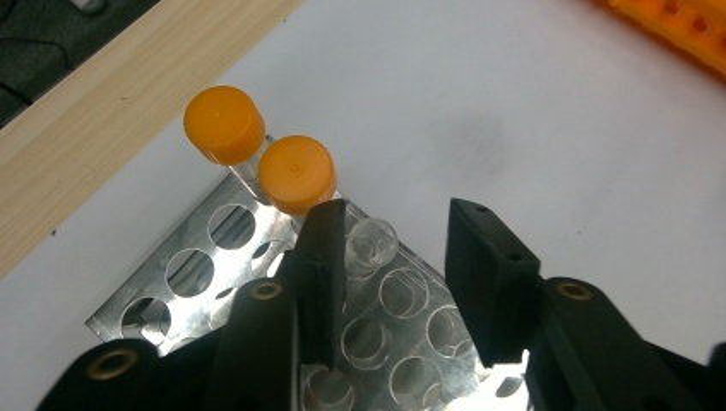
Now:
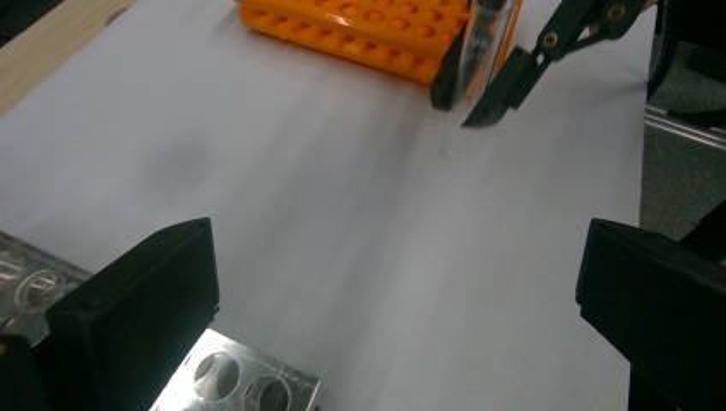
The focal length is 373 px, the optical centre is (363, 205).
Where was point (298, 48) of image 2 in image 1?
[614, 18]
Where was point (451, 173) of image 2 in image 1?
out of view
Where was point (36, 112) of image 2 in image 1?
[310, 32]
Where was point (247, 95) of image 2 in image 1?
[550, 70]
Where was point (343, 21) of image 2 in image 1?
out of view
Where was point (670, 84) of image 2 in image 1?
out of view
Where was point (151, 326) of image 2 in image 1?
on the gripper
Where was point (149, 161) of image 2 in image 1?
[438, 132]
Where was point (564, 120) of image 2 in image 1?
out of view
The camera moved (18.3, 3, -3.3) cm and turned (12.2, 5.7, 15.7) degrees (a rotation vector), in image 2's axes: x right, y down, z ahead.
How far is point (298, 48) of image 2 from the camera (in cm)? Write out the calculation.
Match in image 1: (614, 18)
Lens distortion: small
With the camera's turn undone = (614, 18) rotated by (-12.2, -5.7, -15.7) degrees = (504, 68)
Parallax in x = 504 - 298 = 206 px
Pixels from centre = 504 - 363 = 141 px
Depth = (focal length * move right - pixels from centre * move ahead) / parallax = (373 * 18.3 - 141 * (-3.3)) / 206 = (6825.9 - (-465.3)) / 206 = 7291.2 / 206 = 35.4 cm
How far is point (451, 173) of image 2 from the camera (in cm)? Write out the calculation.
Match in image 1: out of view, so can't triangulate
Depth ≈ 29.5 cm
